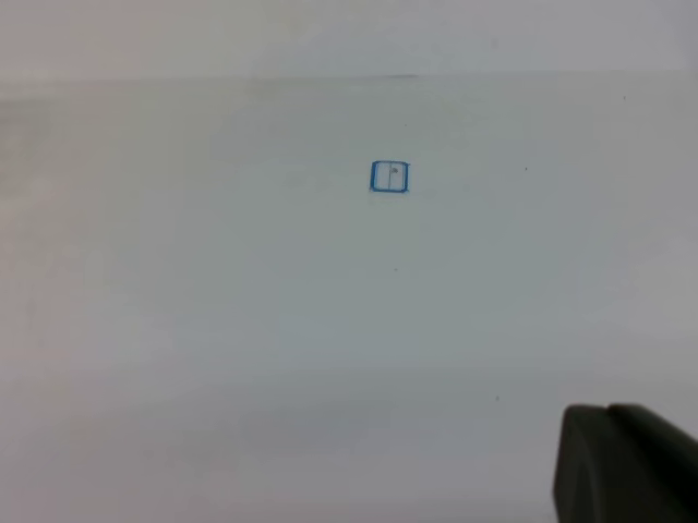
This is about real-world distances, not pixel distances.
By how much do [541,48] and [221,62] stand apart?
249 millimetres

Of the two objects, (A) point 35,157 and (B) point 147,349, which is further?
(A) point 35,157

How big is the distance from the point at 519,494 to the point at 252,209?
0.217m

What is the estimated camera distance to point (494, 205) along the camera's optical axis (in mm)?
411

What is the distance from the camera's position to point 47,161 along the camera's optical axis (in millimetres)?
415

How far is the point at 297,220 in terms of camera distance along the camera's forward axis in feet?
1.273

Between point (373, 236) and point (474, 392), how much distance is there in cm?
11.7

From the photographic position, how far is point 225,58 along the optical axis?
1.657 feet

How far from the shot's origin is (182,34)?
0.490m

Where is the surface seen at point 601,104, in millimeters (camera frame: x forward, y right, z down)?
(511, 202, -135)

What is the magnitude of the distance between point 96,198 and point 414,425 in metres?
0.230

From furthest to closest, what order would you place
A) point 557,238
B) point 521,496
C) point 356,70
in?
point 356,70 → point 557,238 → point 521,496

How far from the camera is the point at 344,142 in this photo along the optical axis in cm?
45.4

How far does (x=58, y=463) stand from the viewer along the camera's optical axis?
0.867 feet

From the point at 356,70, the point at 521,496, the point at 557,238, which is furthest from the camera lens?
the point at 356,70

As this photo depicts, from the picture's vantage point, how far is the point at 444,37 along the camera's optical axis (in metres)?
0.512

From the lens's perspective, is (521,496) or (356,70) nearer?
(521,496)

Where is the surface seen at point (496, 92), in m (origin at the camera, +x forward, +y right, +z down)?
(0.517, 0.124, -0.146)

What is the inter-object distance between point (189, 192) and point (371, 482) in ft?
0.709

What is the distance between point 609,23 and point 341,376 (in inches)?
15.08

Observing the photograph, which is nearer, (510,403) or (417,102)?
(510,403)

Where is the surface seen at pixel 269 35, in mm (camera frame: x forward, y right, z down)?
(498, -50, -183)

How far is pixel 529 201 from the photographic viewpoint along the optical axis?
41.6 cm
